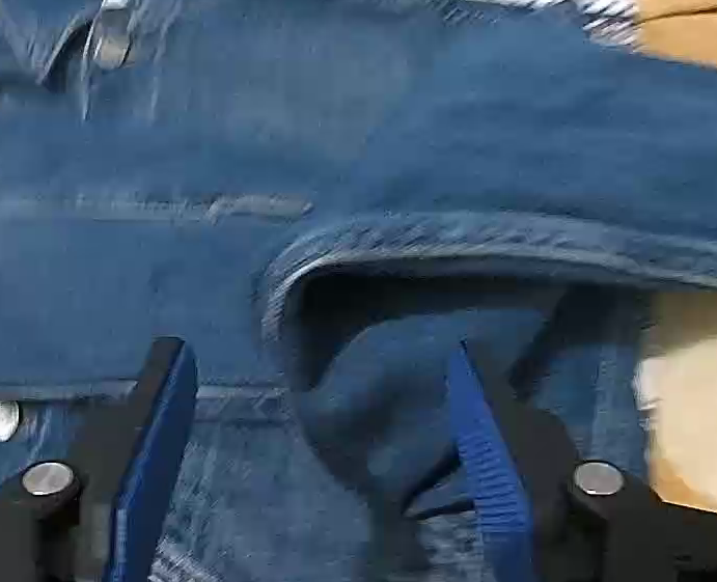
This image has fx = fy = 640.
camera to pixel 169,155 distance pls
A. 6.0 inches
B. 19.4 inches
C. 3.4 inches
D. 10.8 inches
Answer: D
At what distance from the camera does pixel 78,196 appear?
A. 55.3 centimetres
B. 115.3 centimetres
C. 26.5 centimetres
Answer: C
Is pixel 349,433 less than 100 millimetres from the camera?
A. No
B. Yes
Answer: A
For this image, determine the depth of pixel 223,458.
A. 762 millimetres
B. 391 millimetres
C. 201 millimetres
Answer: C
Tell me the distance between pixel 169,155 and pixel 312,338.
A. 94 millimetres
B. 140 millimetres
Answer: B
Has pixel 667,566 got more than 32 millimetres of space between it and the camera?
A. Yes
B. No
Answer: A
